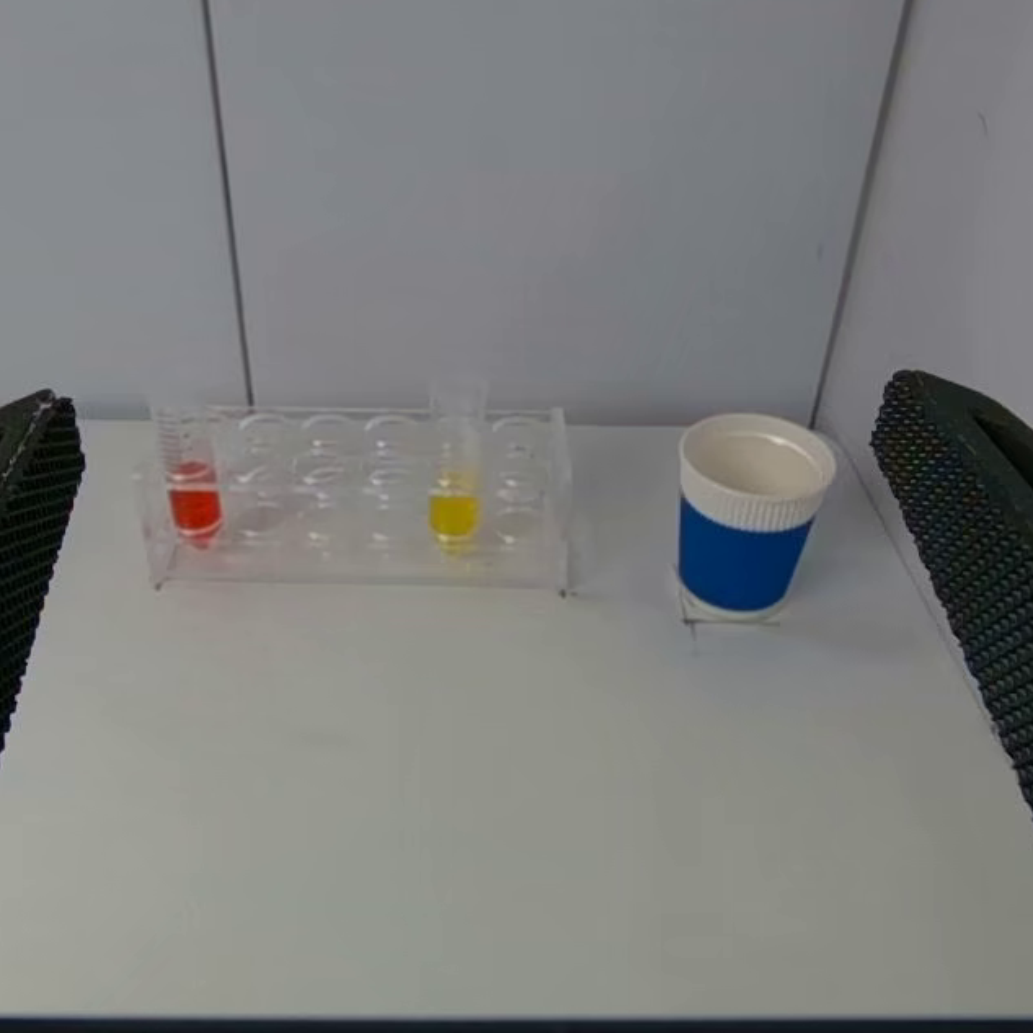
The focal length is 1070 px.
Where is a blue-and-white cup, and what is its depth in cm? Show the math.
Location: (754, 459)
Edge pixels: (755, 620), (758, 416)
Size in the image = √((758 - 755)² + (620 - 416)²) = 204 px
True size ≈ 10.7 cm
Depth = focal length × true size / size in the image = 1070 × 10.7 / 204 = 56.1 cm
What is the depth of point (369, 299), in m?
0.705
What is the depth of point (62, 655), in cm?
56.1
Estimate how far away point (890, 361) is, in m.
0.626
